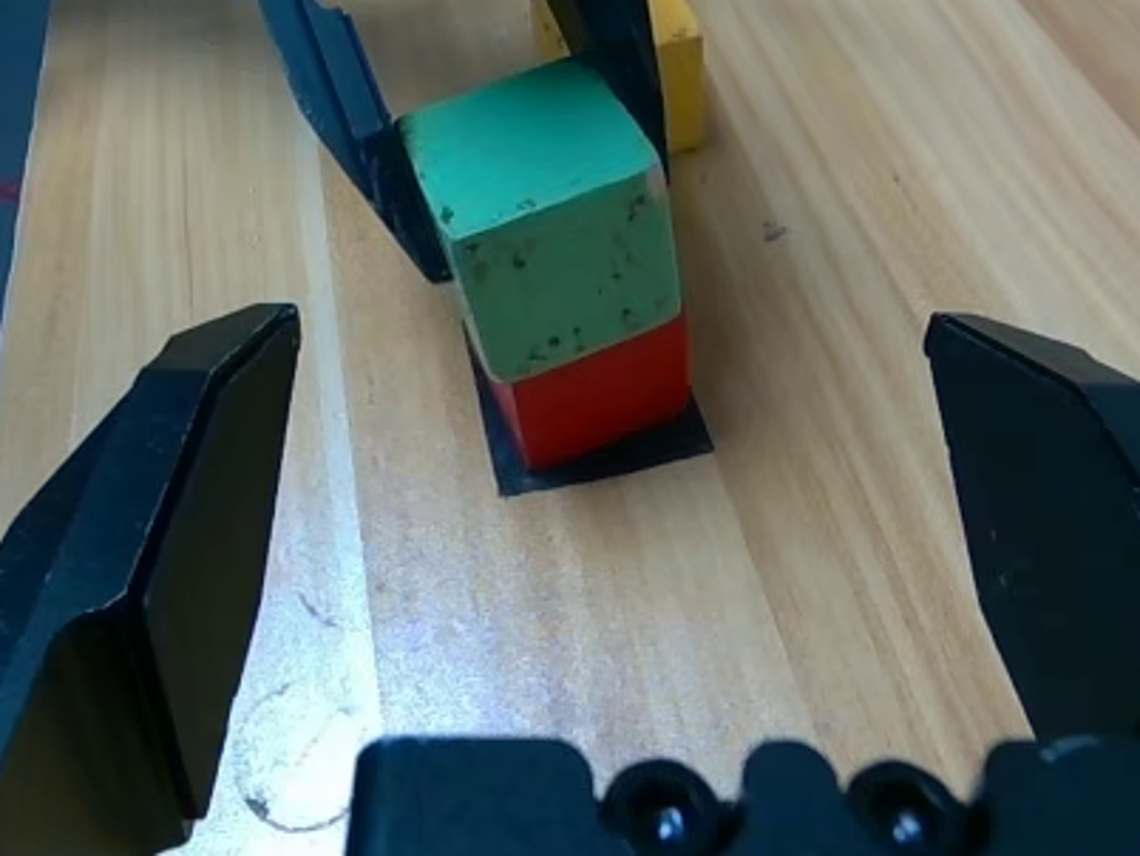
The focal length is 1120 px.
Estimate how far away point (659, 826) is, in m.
0.061
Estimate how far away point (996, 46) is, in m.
0.328
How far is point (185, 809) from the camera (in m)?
0.092
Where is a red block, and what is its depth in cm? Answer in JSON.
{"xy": [594, 395], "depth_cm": 24.2}
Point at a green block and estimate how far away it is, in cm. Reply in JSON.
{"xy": [537, 222], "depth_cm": 20.2}
